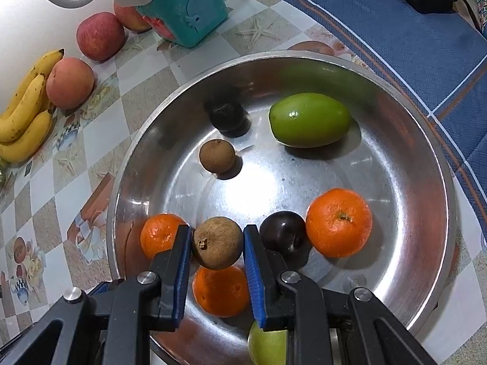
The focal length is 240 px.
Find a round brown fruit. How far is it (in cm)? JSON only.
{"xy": [215, 240], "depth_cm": 11.1}
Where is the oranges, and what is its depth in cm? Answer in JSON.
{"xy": [219, 289], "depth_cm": 12.5}
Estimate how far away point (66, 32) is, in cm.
30.6
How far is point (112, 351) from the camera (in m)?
0.046
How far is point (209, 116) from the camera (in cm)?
18.3
